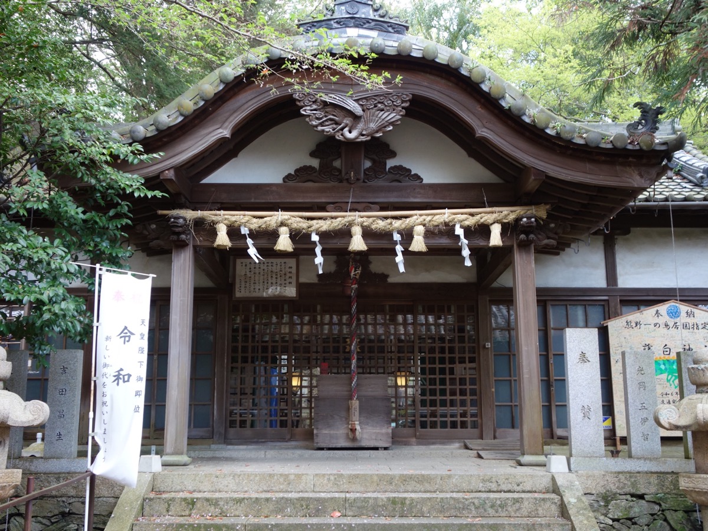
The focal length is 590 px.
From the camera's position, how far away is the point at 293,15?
6516 mm

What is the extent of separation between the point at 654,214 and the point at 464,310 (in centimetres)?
346

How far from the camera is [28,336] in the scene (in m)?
6.88

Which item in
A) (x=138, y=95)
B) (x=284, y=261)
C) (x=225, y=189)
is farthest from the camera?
(x=138, y=95)

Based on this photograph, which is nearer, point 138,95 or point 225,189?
point 225,189

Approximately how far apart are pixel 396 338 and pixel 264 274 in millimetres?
2461

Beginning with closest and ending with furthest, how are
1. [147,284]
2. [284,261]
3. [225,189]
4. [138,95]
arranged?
[147,284]
[225,189]
[284,261]
[138,95]

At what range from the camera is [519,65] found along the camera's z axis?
21.4 metres

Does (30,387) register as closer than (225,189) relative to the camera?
No

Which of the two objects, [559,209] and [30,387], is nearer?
[559,209]

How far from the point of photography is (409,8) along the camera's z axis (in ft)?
79.7

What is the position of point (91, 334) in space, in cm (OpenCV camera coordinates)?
(-340, 90, 767)

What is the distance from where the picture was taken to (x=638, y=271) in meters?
10.0

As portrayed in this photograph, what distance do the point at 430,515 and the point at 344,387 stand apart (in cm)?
308

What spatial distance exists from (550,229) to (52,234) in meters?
7.85

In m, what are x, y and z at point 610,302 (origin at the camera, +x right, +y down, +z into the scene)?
(4.29, 0.63, 9.93)

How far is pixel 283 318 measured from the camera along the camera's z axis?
10.1 m

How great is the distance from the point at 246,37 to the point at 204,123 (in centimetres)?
113

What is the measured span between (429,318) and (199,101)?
5.21 meters

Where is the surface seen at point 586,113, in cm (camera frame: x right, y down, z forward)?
(721, -472, 1842)

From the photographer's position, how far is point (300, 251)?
8977 mm

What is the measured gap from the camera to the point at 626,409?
6.94 m

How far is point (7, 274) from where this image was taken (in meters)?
6.40
